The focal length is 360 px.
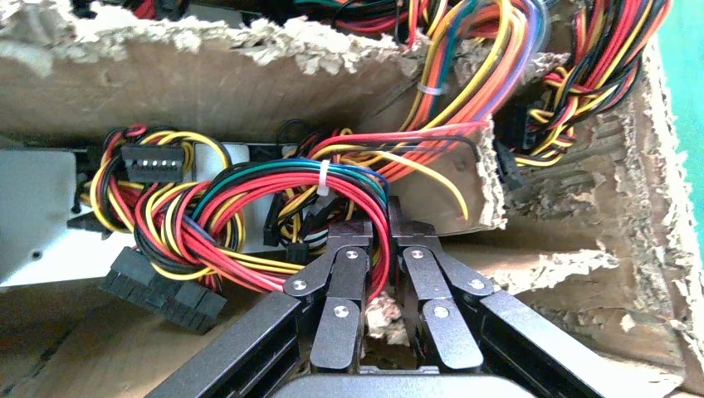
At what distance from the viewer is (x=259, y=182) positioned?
0.487ft

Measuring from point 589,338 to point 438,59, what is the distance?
0.160 meters

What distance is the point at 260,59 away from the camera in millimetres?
129

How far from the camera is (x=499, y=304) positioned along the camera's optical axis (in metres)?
0.090

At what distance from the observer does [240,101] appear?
16.2 centimetres

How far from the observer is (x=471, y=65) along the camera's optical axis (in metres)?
0.133

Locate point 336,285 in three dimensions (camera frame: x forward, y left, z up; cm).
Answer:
(9.9, 0.5, -2.3)

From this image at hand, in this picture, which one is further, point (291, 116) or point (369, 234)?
point (291, 116)

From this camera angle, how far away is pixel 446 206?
0.496 ft

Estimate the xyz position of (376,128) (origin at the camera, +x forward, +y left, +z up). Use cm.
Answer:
(18.6, -1.1, 3.8)

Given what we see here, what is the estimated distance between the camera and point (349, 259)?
113 millimetres

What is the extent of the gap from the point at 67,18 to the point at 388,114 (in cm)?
12.3

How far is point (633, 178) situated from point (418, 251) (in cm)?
12.4

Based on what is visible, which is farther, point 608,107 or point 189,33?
point 608,107

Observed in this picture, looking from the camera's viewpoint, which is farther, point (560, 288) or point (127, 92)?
point (560, 288)

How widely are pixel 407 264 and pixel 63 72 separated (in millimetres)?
131

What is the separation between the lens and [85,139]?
7.35 inches

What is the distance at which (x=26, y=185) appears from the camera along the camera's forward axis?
0.598ft

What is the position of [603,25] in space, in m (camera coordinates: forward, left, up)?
(0.144, -0.100, 0.072)

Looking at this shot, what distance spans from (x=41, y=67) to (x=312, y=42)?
0.088 m

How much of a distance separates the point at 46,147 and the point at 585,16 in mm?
267
